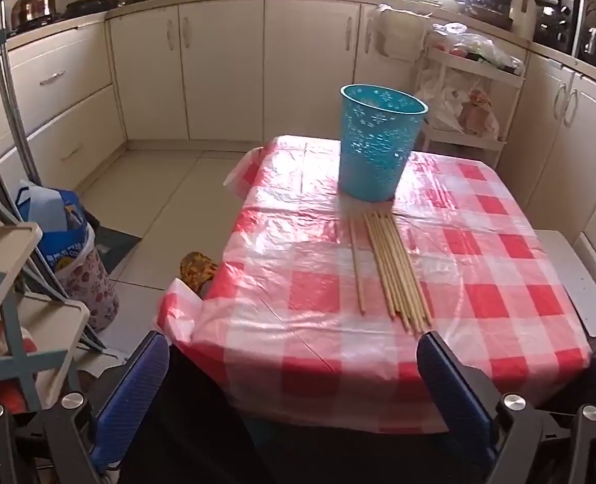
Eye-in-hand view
A string stretched from the surface at [208, 139] to the surface at [27, 283] would measure 117cm.
Measured from the camera, the surface at [508, 359] is 28cm away.
The surface at [208, 139] appears at a camera distance of 142cm.
In this image, the depth of the surface at [444, 236] is roughly 44cm.
